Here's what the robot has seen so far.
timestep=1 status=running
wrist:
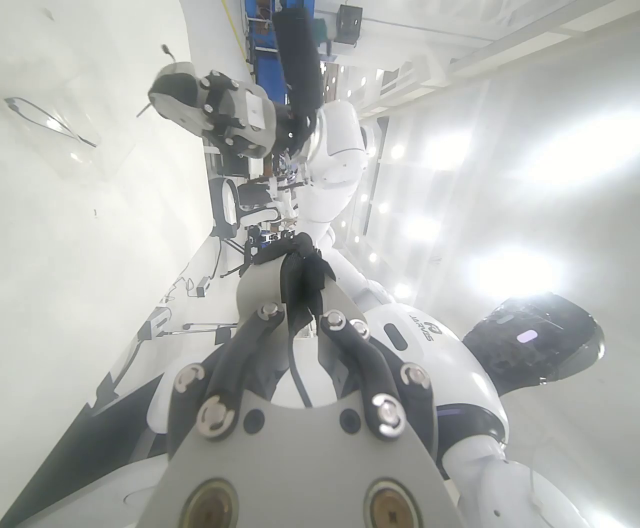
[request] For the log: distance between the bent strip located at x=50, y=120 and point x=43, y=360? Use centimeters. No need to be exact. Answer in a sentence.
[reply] They're about 26 centimeters apart.
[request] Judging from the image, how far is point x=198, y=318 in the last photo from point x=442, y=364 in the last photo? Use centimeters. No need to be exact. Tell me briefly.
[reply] About 253 centimeters, straight-line.
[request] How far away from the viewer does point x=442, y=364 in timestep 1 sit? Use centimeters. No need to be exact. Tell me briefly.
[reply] About 40 centimeters.
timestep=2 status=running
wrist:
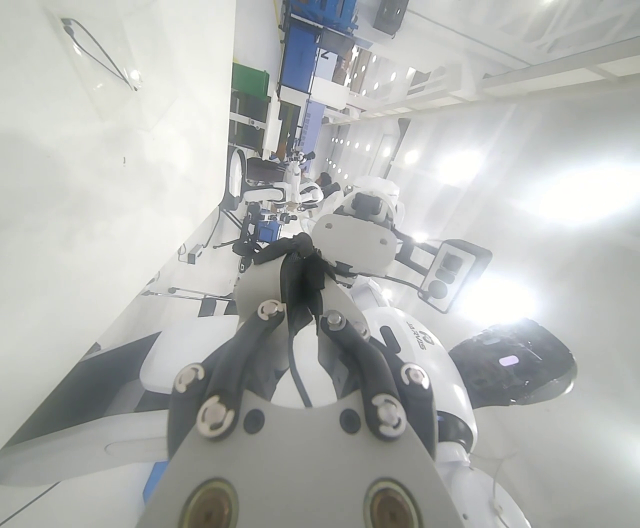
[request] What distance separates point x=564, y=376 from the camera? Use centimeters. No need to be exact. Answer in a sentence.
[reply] The camera is 46 centimeters from point x=564, y=376.
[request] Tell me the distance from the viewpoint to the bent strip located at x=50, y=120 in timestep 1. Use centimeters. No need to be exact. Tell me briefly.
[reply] Roughly 25 centimeters from the viewpoint.
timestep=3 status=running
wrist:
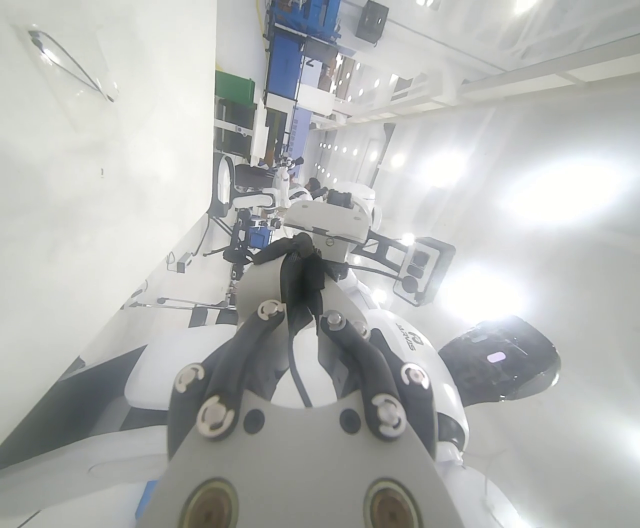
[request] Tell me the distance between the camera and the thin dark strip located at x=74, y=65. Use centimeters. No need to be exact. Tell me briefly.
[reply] About 21 centimeters.
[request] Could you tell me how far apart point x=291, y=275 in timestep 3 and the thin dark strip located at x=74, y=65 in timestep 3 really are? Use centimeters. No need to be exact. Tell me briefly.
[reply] roughly 29 centimeters
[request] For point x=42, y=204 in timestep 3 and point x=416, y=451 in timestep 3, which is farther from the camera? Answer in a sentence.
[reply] Point x=42, y=204 in timestep 3 sits farther back.
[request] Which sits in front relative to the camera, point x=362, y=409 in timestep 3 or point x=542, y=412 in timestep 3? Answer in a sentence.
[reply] It's point x=362, y=409 in timestep 3.
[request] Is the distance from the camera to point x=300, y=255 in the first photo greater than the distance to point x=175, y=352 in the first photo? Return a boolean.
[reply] false
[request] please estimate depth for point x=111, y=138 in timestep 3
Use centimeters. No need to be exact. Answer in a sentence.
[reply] It's 26 centimeters away.
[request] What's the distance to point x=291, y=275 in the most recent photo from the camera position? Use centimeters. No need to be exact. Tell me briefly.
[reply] About 14 centimeters.
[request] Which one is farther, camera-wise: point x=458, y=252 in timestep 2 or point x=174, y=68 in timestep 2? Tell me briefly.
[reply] Probably point x=174, y=68 in timestep 2.
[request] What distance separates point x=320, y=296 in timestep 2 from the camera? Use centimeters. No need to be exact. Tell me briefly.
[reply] Roughly 10 centimeters.
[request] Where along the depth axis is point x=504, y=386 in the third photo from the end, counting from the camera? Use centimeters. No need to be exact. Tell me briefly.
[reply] Roughly 48 centimeters from the viewpoint.
